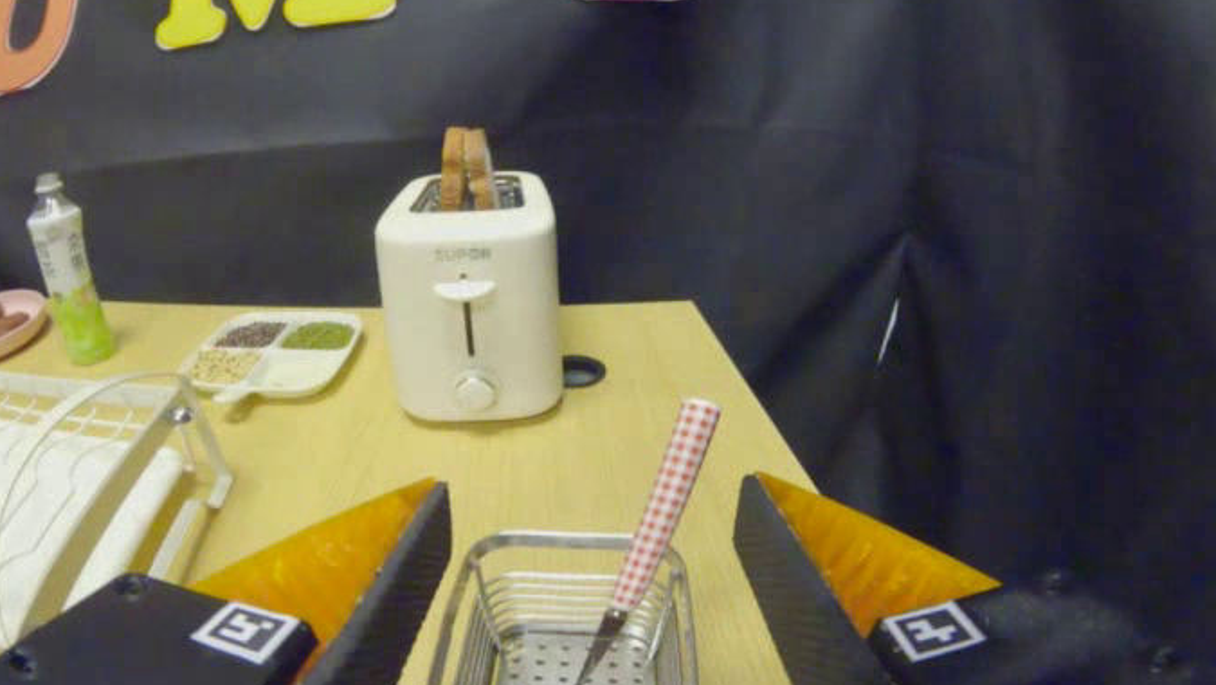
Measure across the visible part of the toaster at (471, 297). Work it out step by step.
Actual size ≈ 12.9 cm
Edges: (380, 302), (556, 293)
Size in pixels = √((556 − 380)² + (302 − 293)²) = 176 px
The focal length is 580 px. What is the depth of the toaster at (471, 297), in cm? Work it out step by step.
Depth = focal length × actual size / size in pixels = 580 × 12.9 / 176 = 42.5 cm
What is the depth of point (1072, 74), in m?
0.423
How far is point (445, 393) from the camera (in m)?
0.424
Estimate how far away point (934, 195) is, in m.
0.718
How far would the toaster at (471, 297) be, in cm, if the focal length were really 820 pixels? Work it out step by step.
Depth = focal length × actual size / size in pixels = 820 × 12.9 / 176 = 60.1 cm
